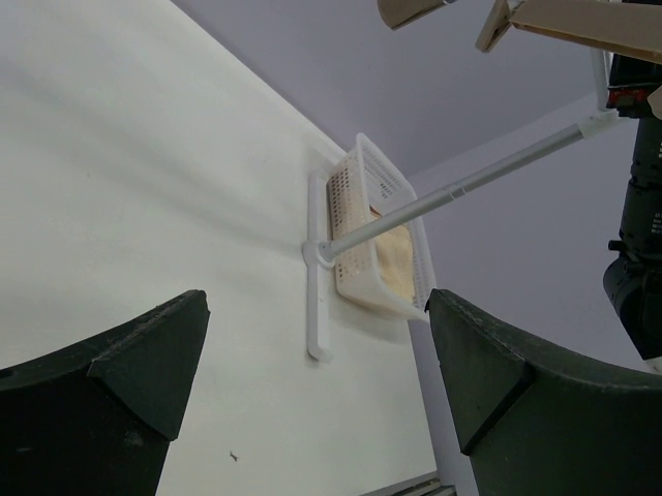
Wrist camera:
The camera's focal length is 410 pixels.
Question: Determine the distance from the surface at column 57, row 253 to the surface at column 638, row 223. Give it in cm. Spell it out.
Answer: forty-eight centimetres

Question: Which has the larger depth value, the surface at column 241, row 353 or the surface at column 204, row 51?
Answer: the surface at column 204, row 51

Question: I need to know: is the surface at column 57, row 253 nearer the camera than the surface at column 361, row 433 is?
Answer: yes

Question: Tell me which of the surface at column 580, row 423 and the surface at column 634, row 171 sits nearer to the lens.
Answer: the surface at column 580, row 423

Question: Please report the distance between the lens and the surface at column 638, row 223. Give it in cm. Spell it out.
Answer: thirty-one centimetres

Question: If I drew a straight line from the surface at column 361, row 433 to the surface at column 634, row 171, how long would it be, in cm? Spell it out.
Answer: fifty-one centimetres

